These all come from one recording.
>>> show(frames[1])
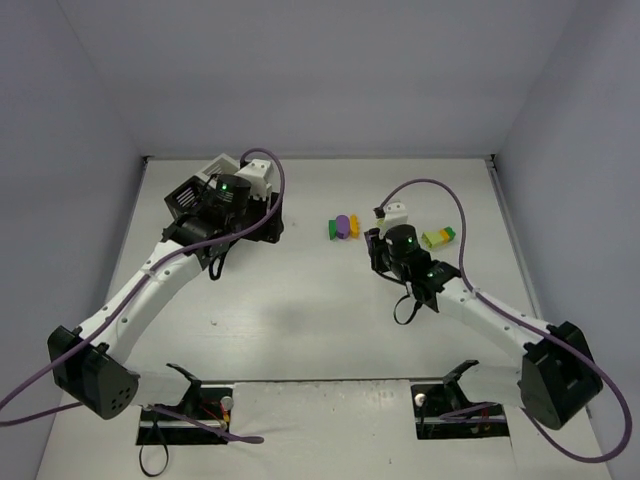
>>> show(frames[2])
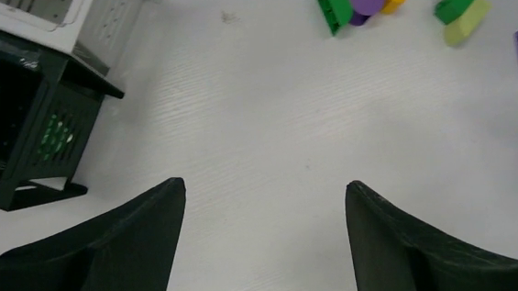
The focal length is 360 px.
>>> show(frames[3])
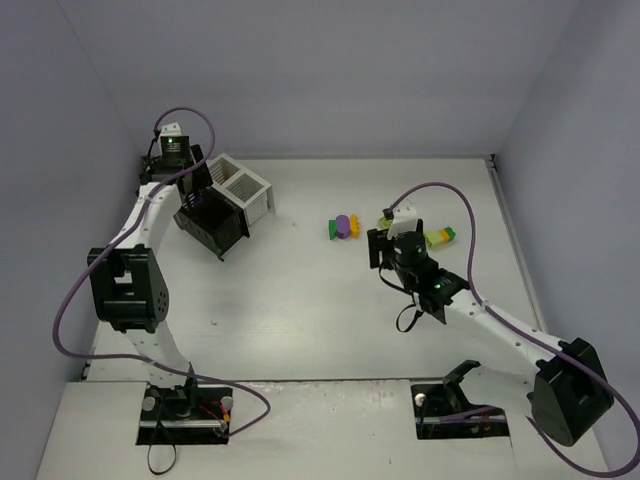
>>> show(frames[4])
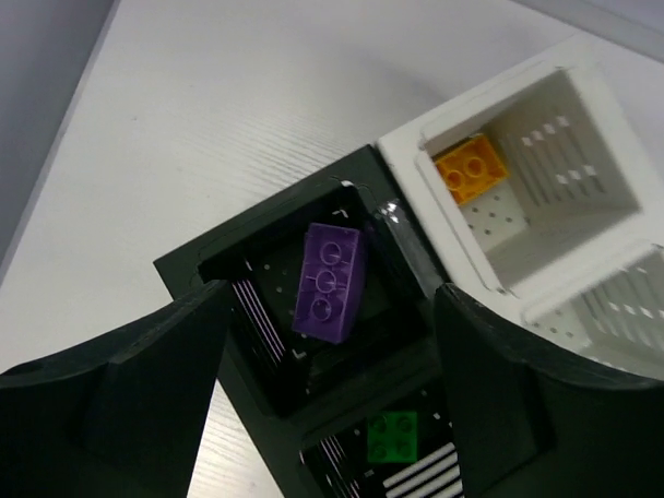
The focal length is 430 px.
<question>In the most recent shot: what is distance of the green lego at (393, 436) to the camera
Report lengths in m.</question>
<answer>0.264</answer>
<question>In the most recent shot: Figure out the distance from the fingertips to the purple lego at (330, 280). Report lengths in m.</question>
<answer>0.101</answer>
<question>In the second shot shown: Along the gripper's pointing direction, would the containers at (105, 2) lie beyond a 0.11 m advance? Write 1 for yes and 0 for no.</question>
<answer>1</answer>
